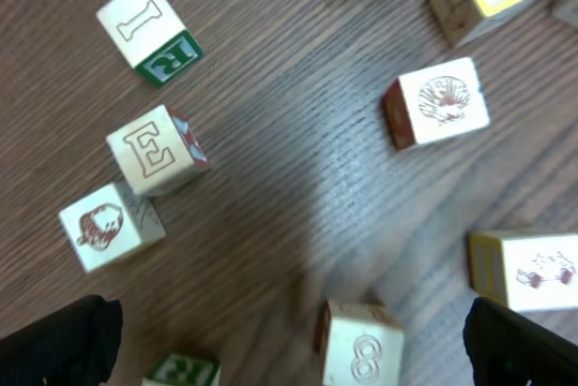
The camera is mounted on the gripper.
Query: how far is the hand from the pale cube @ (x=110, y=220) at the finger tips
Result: ~94mm
